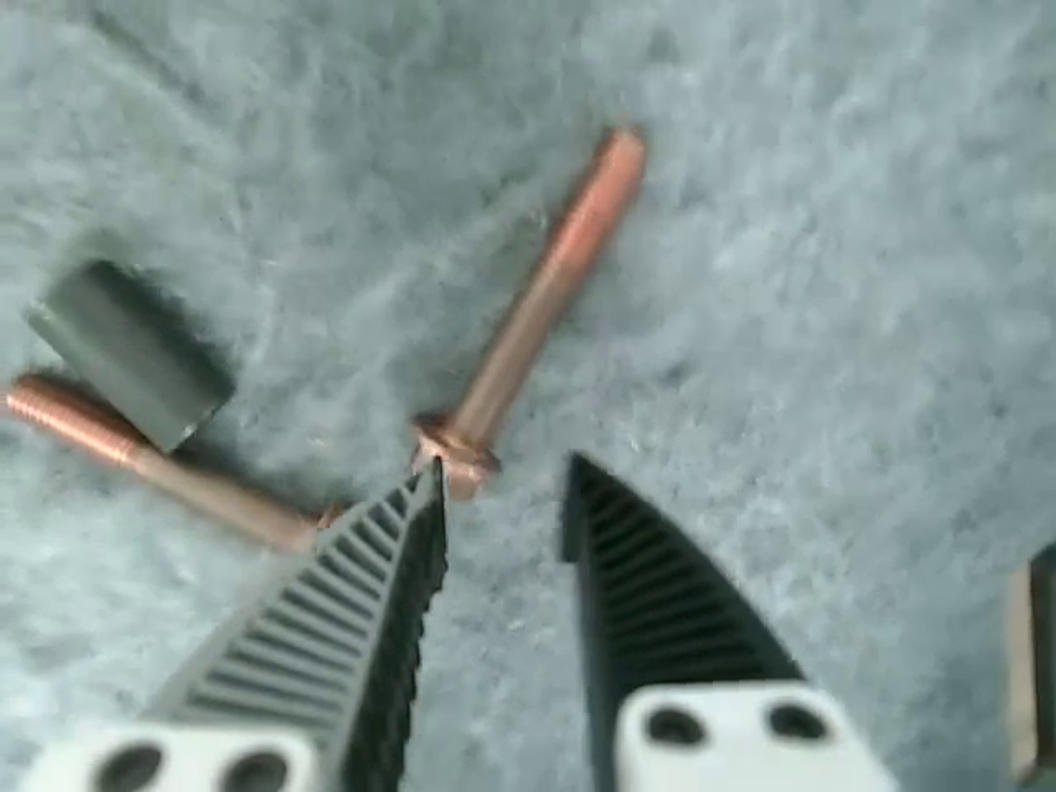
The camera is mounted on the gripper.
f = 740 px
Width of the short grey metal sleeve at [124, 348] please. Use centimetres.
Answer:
Approximately 2.1 cm.
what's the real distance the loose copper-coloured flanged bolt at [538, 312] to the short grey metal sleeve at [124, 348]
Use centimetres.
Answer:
Roughly 7.7 cm in a straight line.
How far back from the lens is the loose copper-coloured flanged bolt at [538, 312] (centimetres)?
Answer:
The depth is 13.8 cm.
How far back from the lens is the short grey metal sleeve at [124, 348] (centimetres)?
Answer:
I'd say 13.9 cm.
